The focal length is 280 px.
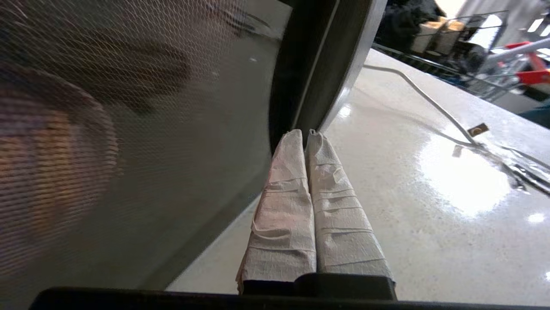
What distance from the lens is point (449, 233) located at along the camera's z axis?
13.09 inches

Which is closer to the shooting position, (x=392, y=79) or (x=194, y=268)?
(x=194, y=268)

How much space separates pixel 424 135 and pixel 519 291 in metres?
0.260

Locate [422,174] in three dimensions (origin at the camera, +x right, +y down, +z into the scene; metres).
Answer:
(0.212, 0.028, 0.402)

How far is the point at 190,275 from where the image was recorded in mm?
230

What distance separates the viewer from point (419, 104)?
55.8cm

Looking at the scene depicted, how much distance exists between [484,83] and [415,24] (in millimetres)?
331

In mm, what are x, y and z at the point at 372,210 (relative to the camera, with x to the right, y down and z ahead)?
(114, 65, 327)

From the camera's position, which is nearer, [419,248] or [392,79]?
[419,248]

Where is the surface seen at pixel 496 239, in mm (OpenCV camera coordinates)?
(279, 106, 346)

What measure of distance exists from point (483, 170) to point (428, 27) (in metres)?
0.778

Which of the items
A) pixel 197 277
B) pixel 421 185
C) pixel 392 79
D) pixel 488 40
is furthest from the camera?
pixel 488 40

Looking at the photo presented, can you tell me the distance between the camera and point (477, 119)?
0.575 meters

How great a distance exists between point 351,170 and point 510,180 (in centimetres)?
29.5

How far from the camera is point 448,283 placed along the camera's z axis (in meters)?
0.278

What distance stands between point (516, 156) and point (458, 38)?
65.5 centimetres

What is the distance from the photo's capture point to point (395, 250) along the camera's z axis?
29.3 cm

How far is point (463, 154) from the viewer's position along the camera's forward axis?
46.7 cm

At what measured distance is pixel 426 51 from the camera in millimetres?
1032

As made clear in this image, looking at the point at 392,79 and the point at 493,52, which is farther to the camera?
the point at 493,52

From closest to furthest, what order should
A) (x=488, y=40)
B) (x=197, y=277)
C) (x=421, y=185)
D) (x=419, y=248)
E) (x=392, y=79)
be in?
(x=197, y=277), (x=419, y=248), (x=421, y=185), (x=392, y=79), (x=488, y=40)

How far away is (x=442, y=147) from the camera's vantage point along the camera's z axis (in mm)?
468

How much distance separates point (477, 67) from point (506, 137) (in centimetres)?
55.5
